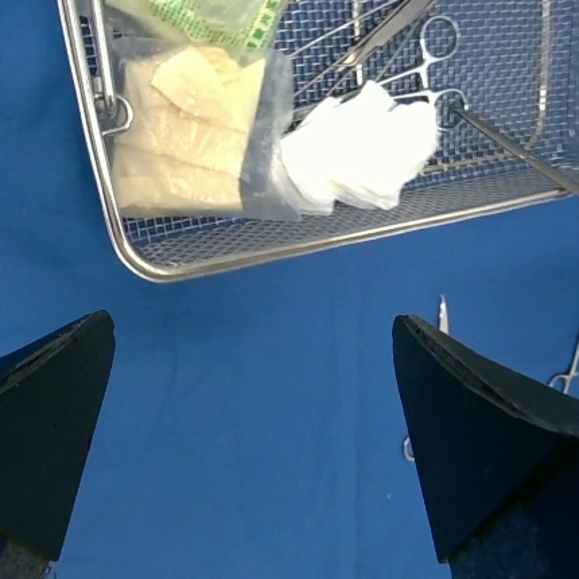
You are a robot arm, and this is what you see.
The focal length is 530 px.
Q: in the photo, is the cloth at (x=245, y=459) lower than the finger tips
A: Yes
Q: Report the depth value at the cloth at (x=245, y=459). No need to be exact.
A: 36 centimetres
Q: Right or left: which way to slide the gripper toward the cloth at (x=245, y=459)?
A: Left
